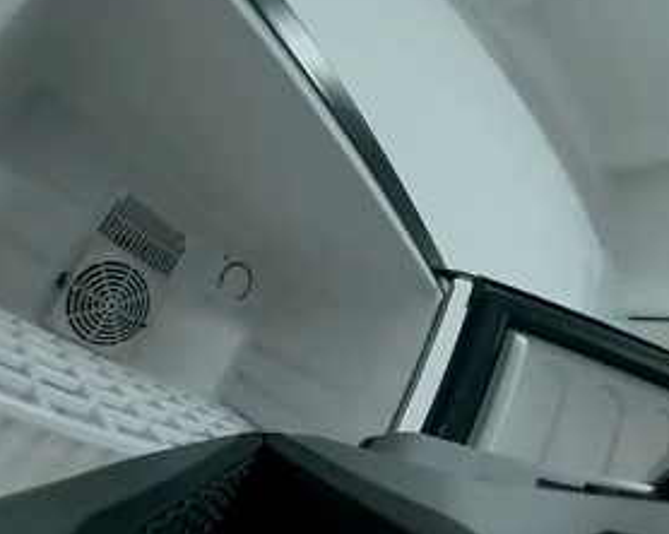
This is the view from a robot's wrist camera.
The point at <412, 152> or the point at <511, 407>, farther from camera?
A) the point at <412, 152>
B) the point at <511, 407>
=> A
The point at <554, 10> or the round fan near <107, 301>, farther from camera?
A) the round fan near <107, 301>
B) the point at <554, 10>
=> B
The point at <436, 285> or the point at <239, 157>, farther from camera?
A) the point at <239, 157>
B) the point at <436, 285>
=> B
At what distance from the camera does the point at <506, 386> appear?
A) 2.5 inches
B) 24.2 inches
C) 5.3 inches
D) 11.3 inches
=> D
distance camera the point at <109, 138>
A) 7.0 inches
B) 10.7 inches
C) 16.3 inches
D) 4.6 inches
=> B
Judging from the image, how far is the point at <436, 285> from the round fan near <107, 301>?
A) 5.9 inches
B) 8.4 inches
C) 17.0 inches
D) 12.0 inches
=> D
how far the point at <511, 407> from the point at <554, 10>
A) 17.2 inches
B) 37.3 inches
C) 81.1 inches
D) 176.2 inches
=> C
